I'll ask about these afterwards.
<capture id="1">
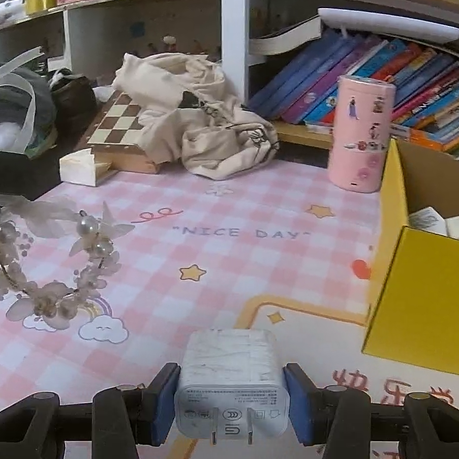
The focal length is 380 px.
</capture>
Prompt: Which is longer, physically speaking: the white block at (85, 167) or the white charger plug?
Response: the white block

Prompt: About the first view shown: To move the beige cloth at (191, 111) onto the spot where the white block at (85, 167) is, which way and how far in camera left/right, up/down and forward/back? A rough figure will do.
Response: left: 158 mm, down: 82 mm and back: 3 mm

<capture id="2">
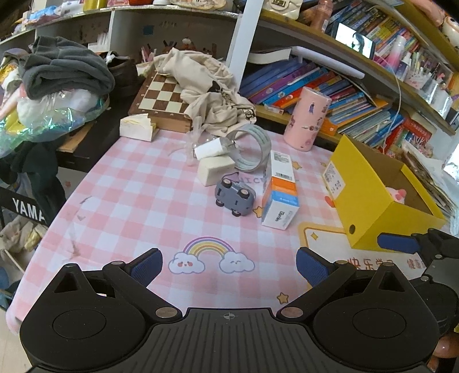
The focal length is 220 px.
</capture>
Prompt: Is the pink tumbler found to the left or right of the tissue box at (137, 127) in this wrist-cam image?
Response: right

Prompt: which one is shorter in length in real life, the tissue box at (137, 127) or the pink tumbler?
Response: the tissue box

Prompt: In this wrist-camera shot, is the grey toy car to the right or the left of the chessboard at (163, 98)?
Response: right

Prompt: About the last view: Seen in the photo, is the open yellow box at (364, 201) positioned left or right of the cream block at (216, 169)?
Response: right

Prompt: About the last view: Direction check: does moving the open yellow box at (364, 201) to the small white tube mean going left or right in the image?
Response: left

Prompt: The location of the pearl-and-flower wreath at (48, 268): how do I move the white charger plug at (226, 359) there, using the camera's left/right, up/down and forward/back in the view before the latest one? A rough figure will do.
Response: left: 193 mm, up: 41 mm and forward: 247 mm

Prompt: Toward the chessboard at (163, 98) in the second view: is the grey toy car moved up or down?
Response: up

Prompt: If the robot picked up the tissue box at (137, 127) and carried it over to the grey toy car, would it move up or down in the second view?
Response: down

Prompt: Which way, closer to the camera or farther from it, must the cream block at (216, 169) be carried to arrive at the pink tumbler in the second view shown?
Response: farther

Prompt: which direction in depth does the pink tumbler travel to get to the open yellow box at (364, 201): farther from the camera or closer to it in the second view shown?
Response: closer

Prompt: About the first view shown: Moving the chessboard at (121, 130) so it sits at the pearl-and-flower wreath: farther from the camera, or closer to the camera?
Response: closer

